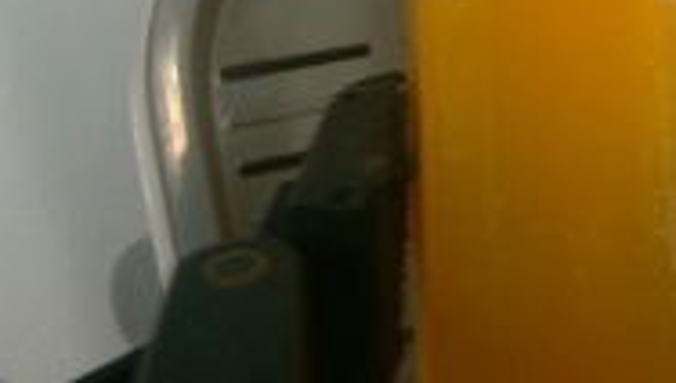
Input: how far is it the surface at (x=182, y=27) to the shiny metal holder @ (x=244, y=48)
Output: Approximately 0.011 m.
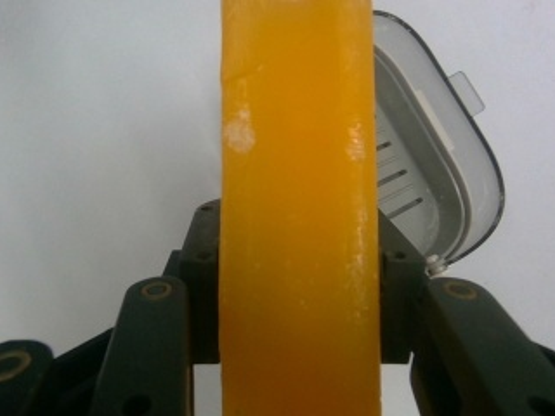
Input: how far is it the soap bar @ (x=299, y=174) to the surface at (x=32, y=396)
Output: Approximately 0.054 m.
